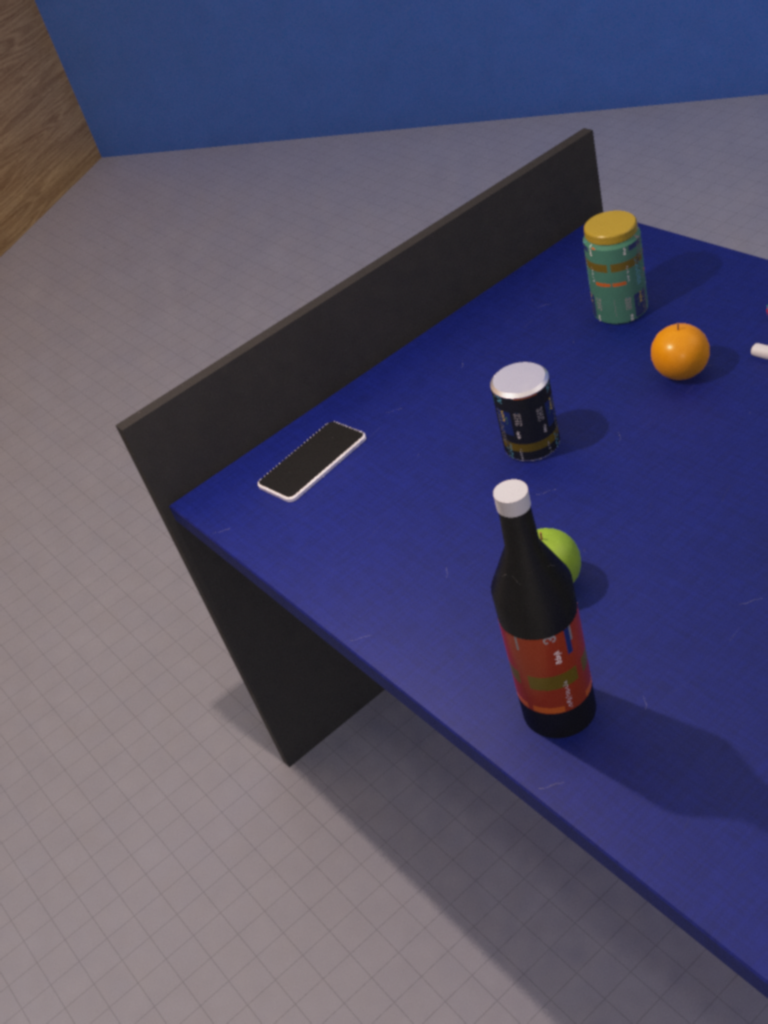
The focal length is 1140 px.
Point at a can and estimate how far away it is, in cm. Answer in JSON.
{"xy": [525, 411], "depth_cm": 141.5}
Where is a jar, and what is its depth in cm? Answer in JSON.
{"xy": [615, 267], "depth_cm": 158.5}
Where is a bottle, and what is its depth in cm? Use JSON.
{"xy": [540, 623], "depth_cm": 103.1}
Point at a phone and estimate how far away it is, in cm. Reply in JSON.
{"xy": [311, 461], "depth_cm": 157.3}
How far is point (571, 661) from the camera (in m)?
1.076
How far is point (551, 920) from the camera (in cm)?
166.4
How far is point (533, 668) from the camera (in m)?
1.075
